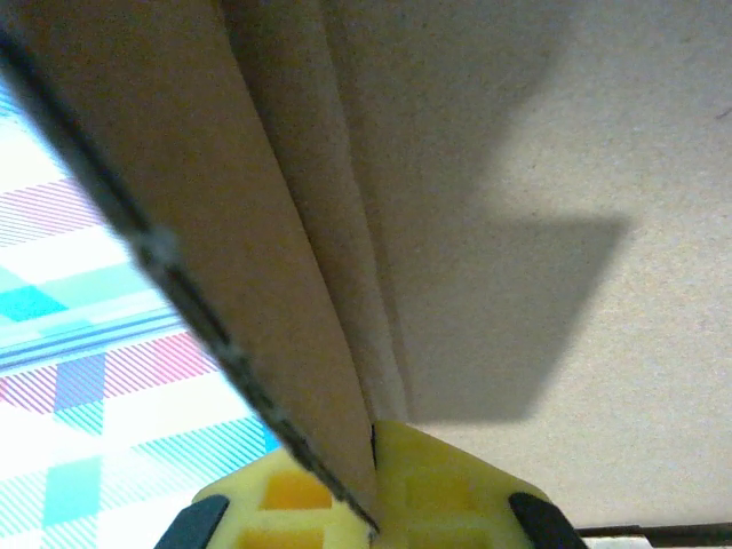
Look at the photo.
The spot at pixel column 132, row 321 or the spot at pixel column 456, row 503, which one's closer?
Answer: the spot at pixel column 456, row 503
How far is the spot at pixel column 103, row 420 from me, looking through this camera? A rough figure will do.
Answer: 74 centimetres
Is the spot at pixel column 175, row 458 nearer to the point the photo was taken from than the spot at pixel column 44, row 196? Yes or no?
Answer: no
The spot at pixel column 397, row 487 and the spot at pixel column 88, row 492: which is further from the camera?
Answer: the spot at pixel column 88, row 492
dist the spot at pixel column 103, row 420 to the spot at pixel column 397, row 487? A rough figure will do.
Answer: 82 centimetres
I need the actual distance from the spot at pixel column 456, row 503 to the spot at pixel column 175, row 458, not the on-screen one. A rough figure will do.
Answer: 75 centimetres
